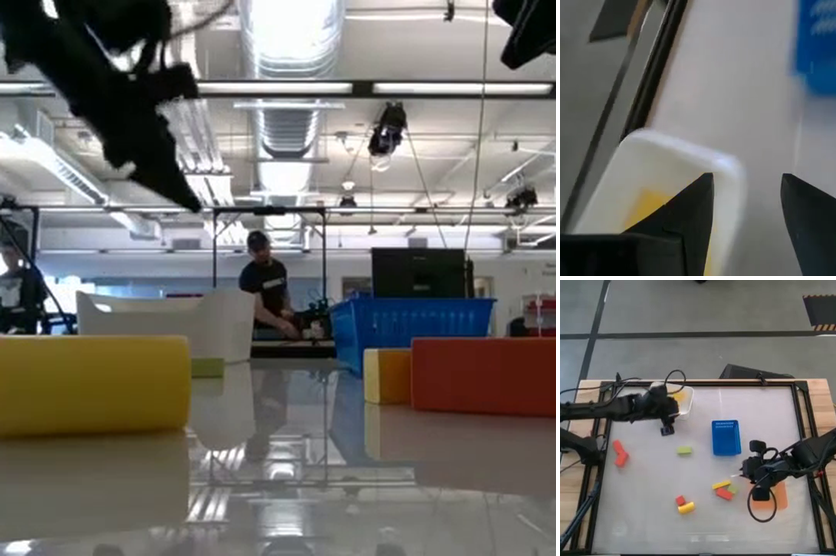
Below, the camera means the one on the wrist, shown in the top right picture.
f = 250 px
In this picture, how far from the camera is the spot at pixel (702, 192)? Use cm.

8.5 centimeters

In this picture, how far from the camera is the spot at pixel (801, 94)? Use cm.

27.2 centimeters

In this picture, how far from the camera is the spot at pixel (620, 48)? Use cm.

197.6 centimeters

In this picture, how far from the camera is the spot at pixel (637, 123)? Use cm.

35.1 centimeters

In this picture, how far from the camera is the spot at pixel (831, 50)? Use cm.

27.4 centimeters

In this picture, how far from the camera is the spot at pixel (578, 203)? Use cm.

159.6 centimeters

